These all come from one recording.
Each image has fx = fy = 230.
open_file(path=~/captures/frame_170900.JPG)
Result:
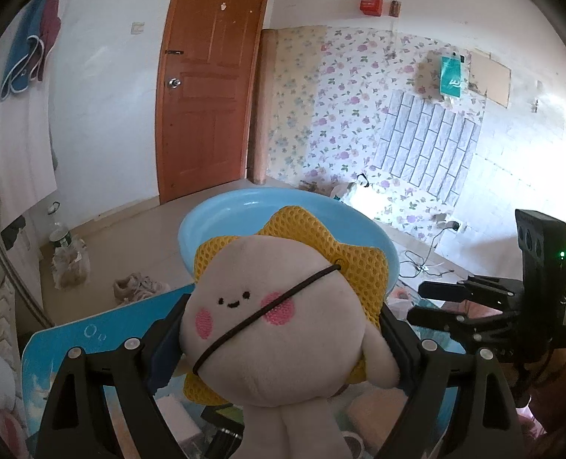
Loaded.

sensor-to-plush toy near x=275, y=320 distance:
70 millimeters
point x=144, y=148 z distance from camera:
1227 millimeters
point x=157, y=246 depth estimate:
1142 millimeters
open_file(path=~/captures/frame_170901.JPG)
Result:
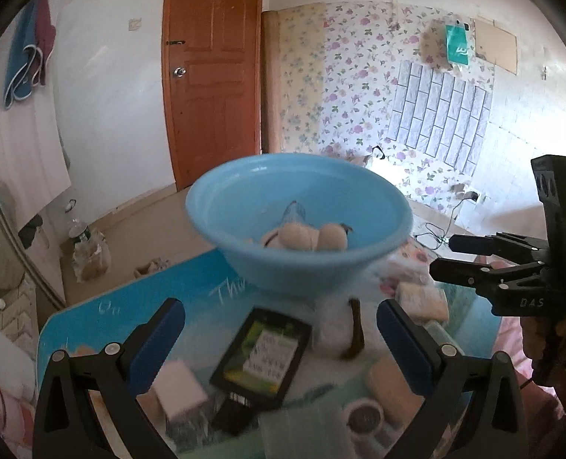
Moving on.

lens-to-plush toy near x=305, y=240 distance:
162 millimeters
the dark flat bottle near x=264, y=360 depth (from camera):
160 millimeters
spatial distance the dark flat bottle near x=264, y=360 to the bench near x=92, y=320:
216 millimeters
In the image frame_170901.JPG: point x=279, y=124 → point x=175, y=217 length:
1176 millimeters
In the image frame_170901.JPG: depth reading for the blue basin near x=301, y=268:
156 millimeters
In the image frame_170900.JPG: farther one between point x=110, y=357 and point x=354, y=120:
Point x=354, y=120
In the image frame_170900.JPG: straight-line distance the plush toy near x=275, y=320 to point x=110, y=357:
61 millimeters
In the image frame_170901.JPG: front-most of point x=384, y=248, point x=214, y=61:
Point x=384, y=248
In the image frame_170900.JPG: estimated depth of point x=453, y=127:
1025 millimeters
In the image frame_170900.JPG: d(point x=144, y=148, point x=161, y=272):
835 millimeters
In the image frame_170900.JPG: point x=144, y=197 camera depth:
1392 millimeters
